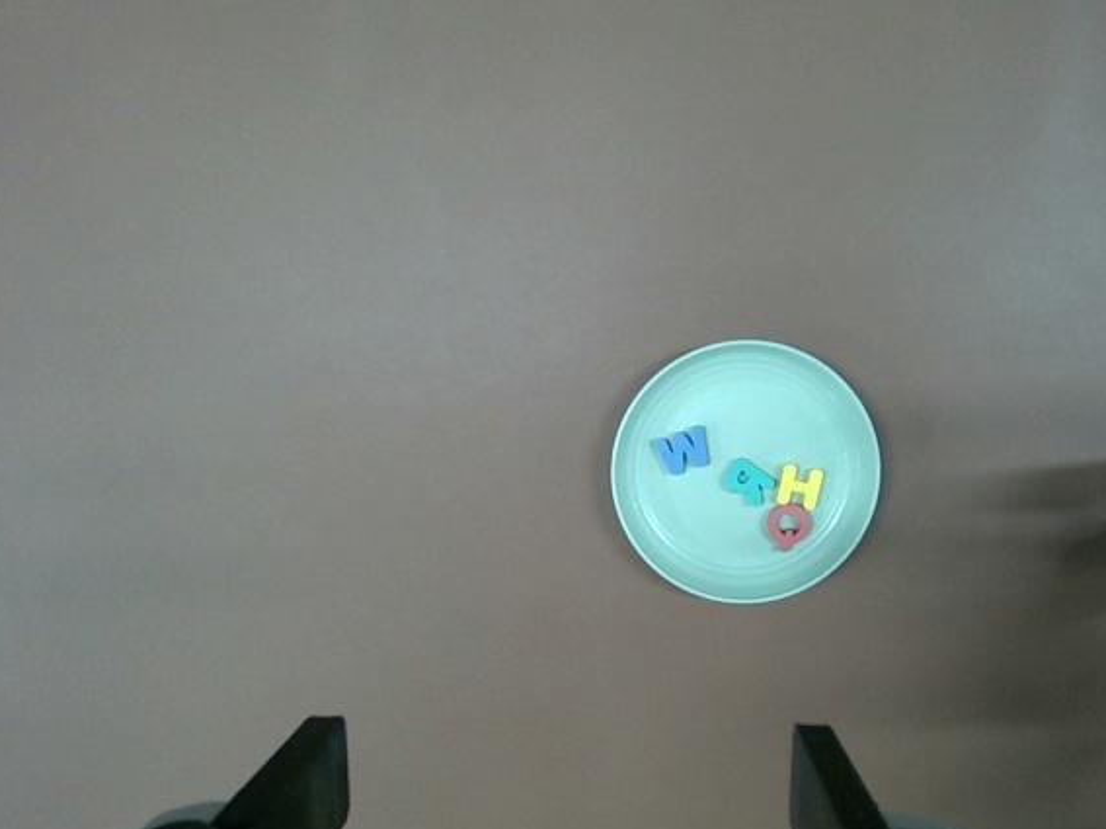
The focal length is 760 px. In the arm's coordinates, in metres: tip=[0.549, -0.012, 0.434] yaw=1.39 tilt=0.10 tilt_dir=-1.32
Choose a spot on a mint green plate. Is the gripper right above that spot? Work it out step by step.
Mint green plate: at (771, 404)
Where the gripper would land: (658, 482)
Offset right in the image ≈ 0.087 m
Offset up in the image ≈ 0.060 m
Image right, in the arm's axes = (cos(yaw), sin(yaw)) = (cos(1.39), sin(1.39)) = (0.180, 0.984)
Image up, in the arm's axes = (-sin(yaw), cos(yaw)) = (-0.984, 0.180)
Move = offset right * image right + offset up * image up = 0.087 * (0.180, 0.984) + 0.060 * (-0.984, 0.180) = (-0.043, 0.096) m
New position = tip + move = (0.549, -0.012) + (-0.043, 0.096) = (0.506, 0.084) m
Distance to move = sqrt((-0.043)^2 + 0.096^2) = 0.105 m
Lined up (within 0.02 m)? 0.105 >= 0.02, so no
